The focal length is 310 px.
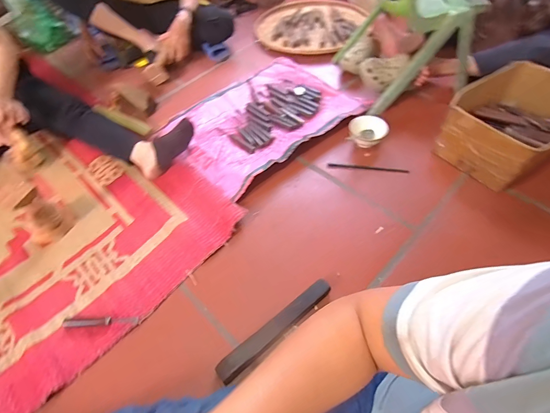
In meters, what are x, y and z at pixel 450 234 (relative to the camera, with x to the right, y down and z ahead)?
(0.407, 0.068, 0.736)

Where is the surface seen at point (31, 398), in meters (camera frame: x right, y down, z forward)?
(-0.509, 0.400, 0.603)

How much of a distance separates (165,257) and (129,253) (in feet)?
0.34

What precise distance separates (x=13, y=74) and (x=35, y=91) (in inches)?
2.73

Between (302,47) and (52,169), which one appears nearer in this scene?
(52,169)

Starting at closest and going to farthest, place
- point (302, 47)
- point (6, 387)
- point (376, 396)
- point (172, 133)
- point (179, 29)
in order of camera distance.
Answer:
point (376, 396) < point (6, 387) < point (172, 133) < point (179, 29) < point (302, 47)

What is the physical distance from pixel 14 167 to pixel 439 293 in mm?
1220

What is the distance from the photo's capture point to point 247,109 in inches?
44.03

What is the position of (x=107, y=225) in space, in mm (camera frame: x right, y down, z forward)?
(-473, 55, 852)

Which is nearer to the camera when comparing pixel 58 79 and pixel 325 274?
pixel 325 274

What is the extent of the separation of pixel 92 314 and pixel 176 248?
247 mm

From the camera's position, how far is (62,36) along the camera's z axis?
1469mm

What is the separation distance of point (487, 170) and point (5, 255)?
1.32 m

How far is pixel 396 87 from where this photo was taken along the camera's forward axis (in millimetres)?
1005

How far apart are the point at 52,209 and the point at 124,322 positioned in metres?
0.38

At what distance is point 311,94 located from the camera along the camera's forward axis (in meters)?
1.12

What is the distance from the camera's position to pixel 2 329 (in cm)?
69.8

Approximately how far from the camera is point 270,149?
3.215 feet

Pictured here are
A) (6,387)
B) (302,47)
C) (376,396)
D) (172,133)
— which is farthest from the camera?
(302,47)

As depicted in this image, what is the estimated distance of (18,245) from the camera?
2.739 feet

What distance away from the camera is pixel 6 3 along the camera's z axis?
1.28m

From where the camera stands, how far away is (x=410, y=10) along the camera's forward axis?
87.0cm

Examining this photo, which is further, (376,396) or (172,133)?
(172,133)
